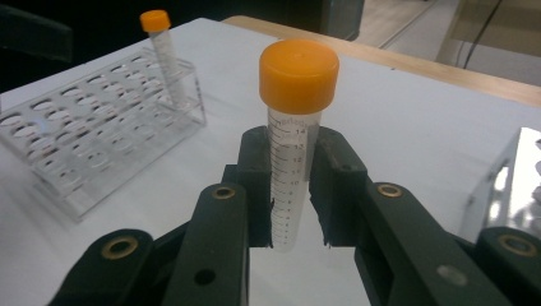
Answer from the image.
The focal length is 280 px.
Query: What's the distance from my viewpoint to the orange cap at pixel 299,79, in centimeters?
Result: 5.8cm
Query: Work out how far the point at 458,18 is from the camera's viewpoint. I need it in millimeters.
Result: 1239mm
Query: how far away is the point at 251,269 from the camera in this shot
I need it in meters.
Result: 0.194m
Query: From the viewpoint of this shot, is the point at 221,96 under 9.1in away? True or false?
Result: false
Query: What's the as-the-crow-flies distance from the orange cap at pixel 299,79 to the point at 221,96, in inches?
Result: 12.2in
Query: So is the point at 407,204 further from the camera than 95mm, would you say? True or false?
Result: false
